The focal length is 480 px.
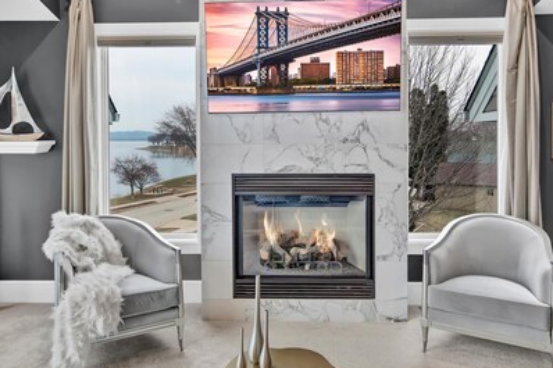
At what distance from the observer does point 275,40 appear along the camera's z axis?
338 centimetres

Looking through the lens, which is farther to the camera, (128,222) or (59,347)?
(128,222)

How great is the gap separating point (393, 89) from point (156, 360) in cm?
237

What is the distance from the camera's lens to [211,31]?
3.39m

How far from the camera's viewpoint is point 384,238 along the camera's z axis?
3.56m

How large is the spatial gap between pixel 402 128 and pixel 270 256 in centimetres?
137

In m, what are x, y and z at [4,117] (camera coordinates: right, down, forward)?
(-2.20, -0.54, 3.85)

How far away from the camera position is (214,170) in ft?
11.8

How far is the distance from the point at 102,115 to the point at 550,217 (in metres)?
3.73

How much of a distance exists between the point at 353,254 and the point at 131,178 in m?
1.96

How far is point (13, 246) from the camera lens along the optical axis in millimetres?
3952

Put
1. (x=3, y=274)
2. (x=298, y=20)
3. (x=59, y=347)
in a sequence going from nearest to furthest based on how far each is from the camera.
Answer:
(x=59, y=347), (x=298, y=20), (x=3, y=274)

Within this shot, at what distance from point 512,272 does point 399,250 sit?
74 centimetres

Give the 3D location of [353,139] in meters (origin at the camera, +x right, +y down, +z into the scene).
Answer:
(0.57, -0.33, 3.52)

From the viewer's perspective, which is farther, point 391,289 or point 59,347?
point 391,289

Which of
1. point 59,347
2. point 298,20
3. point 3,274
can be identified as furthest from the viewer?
point 3,274

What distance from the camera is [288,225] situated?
12.2 ft

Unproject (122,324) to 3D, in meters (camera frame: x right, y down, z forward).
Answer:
(-0.90, 0.81, 2.88)

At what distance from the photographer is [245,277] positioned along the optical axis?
3.65 m

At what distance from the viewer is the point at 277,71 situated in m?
3.41

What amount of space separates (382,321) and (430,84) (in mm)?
1927

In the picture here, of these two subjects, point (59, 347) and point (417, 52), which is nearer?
point (59, 347)

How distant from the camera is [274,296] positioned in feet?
11.9
